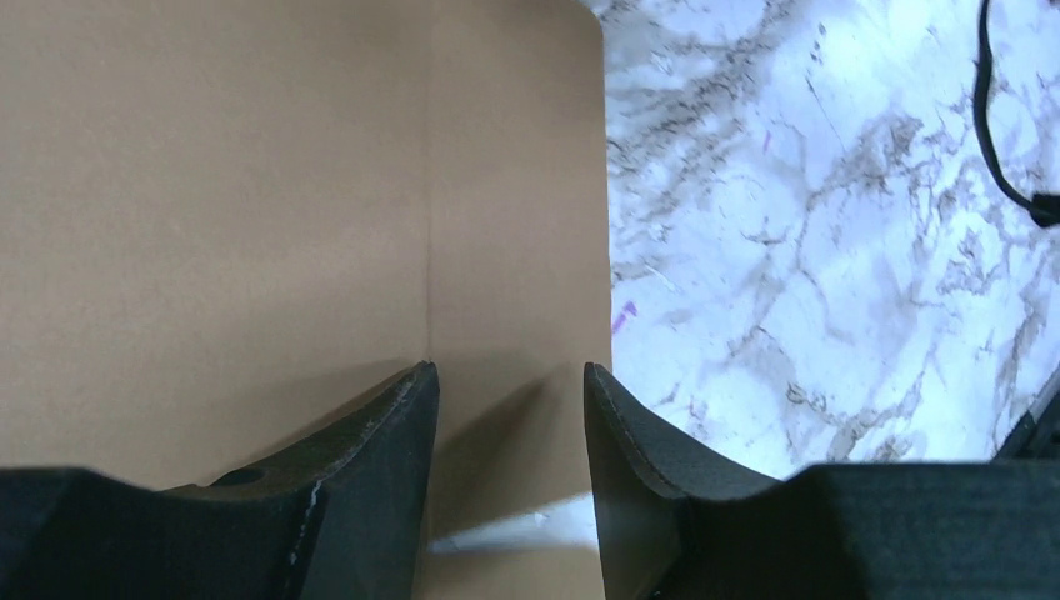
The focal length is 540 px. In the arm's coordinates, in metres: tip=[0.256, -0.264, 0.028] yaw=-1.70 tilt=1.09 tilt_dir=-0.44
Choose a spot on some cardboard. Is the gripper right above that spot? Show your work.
Cardboard: at (303, 174)
Going straight down, the gripper lands at: (482, 375)
Gap right in the picture ~ -0.054 m
Gap up in the picture ~ 0.051 m
Picture right, in the arm's axes = (cos(yaw), sin(yaw)) = (cos(-1.70), sin(-1.70)) = (-0.129, -0.992)
Picture up, in the arm's axes = (-sin(yaw), cos(yaw)) = (0.992, -0.129)
Move = gap right * picture right + gap up * picture up = -0.054 * (-0.129, -0.992) + 0.051 * (0.992, -0.129) = (0.058, 0.047) m
Goal = tip + move = (0.256, -0.264) + (0.058, 0.047) = (0.314, -0.217) m
Length of the move = sqrt(0.058**2 + 0.047**2) = 0.075 m
Lined up (within 0.02 m)? 0.075 >= 0.02, so no
